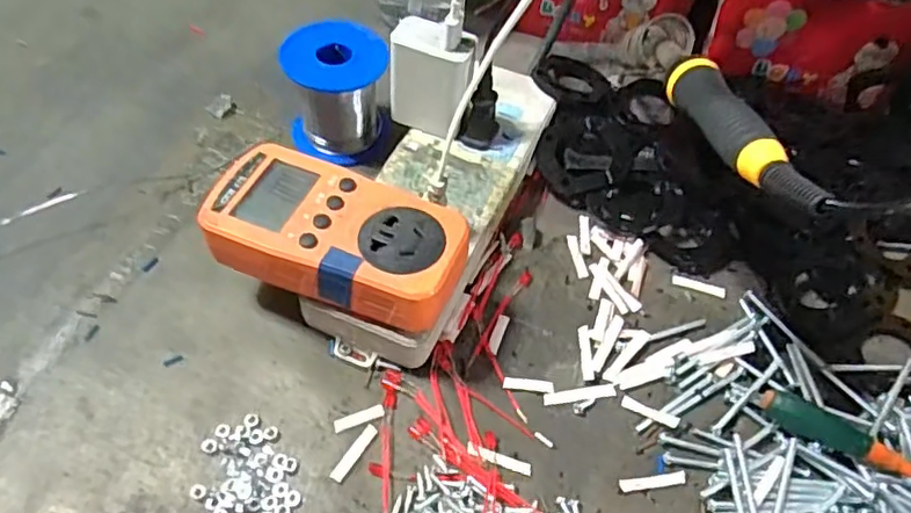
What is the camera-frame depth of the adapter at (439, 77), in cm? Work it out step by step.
Opposite edges: (435, 21), (436, 137)
Real size across the view ≈ 6.9 cm
Size in the image = sqrt((436 - 435)^2 + (137 - 21)^2) = 116 px
Focal length ≈ 650 px
Depth = focal length * real size / size in the image = 650 * 6.9 / 116 = 38.7 cm
